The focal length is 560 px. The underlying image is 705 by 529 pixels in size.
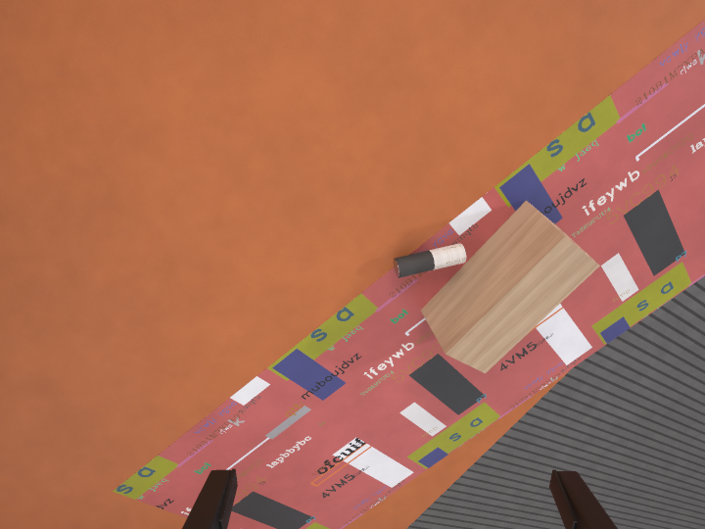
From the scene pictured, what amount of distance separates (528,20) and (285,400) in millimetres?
320

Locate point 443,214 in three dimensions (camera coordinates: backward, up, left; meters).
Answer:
(-0.382, 0.035, -0.062)

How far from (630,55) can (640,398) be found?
1.76 metres

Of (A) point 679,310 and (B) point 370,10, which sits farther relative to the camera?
(A) point 679,310

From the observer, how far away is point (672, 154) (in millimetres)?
407

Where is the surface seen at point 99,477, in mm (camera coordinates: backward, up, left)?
(-440, -169, 201)

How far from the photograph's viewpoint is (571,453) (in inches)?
75.20

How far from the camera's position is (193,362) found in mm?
399

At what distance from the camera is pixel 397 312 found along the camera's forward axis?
16.68 inches

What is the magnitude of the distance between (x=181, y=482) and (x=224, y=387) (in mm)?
115

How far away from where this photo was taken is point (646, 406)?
1.86 meters

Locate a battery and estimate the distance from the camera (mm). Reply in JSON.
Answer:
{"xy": [429, 260], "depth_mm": 386}

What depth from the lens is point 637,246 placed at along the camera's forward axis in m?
0.46

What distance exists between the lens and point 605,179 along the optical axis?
0.40m

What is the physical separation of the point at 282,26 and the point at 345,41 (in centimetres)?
3.5

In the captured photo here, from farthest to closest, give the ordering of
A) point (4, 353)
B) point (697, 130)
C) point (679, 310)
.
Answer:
point (679, 310) → point (697, 130) → point (4, 353)

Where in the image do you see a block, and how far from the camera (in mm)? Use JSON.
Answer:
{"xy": [506, 289], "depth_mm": 374}

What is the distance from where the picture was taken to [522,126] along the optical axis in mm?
359

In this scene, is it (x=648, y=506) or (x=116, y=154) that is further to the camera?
(x=648, y=506)
